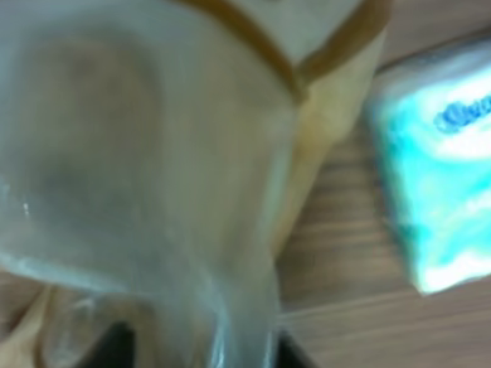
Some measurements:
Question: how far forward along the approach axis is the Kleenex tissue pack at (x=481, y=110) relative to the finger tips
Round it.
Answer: The Kleenex tissue pack at (x=481, y=110) is 4 centimetres ahead.

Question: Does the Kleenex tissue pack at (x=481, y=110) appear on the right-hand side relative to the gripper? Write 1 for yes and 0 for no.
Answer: 1

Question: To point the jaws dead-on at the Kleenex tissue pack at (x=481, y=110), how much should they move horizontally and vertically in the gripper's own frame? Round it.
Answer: The sideways and vertical offset from the gripper's axis to the Kleenex tissue pack at (x=481, y=110) is 7 centimetres right and 5 centimetres up.

